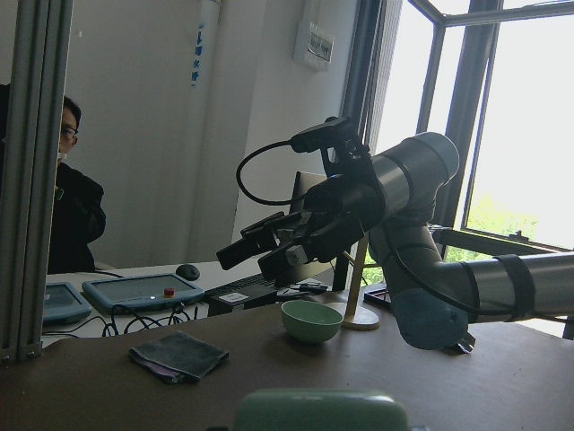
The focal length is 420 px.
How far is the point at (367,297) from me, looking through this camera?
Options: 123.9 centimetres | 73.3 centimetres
123.9 centimetres
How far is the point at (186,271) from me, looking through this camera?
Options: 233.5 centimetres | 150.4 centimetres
150.4 centimetres
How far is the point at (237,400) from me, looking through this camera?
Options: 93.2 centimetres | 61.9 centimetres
61.9 centimetres
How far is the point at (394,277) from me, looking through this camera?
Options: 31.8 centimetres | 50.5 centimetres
50.5 centimetres
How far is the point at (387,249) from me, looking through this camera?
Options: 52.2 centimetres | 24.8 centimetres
52.2 centimetres
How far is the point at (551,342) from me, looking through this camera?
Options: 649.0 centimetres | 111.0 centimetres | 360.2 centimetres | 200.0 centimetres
111.0 centimetres
